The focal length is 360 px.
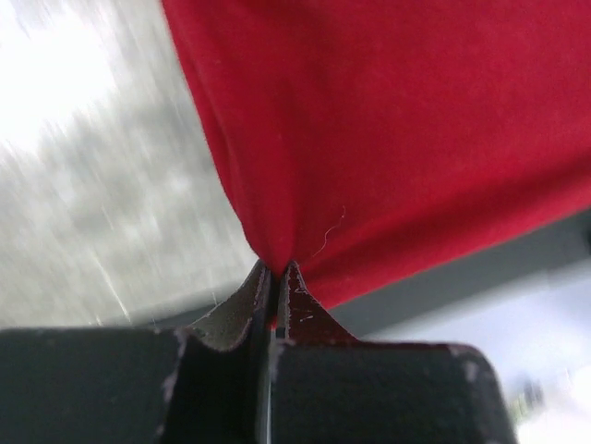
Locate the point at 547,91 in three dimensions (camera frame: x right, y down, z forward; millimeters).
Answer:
(128, -67, 181)

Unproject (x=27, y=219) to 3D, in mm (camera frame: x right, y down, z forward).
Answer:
(-125, -2, 167)

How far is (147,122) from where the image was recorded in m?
0.15

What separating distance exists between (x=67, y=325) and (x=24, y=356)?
222mm

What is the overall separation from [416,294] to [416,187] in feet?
0.52

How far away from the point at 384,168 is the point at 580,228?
26.0 centimetres

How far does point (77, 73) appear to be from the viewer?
13.6 cm

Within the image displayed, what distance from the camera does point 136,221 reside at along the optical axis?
185 millimetres

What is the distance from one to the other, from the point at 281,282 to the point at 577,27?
18.6 centimetres

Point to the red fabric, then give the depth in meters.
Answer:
(388,139), 0.168 meters

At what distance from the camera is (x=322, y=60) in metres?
0.14

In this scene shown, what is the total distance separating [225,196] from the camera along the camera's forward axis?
19.1 centimetres

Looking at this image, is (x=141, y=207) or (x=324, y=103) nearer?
(x=324, y=103)

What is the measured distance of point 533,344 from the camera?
1.592 ft

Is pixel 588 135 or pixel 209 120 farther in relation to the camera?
pixel 588 135

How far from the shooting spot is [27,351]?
0.108 feet

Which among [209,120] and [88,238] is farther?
[88,238]

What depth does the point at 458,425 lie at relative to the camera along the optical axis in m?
0.03
